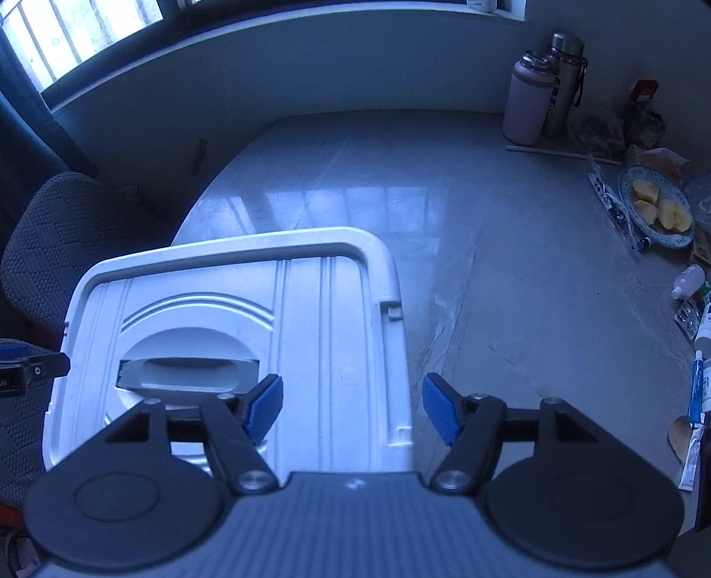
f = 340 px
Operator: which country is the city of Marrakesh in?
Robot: Marrakesh is in Morocco.
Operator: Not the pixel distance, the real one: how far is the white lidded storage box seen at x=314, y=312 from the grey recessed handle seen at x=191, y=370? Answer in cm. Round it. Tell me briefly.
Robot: Approximately 10 cm.
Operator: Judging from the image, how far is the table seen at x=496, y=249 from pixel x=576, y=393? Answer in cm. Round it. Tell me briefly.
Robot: 23 cm
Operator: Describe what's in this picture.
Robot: A gripper is over a white plastic storage box by a rounded grey table, with flasks, a plate of food and small items along the table's far and right sides.
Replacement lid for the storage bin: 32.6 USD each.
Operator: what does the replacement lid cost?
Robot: The replacement lid costs 32.6 USD.
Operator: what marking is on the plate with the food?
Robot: Blue and white pattern
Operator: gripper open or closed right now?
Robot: Open
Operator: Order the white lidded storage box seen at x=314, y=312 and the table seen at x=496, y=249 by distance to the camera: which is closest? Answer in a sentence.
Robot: That's the white lidded storage box.
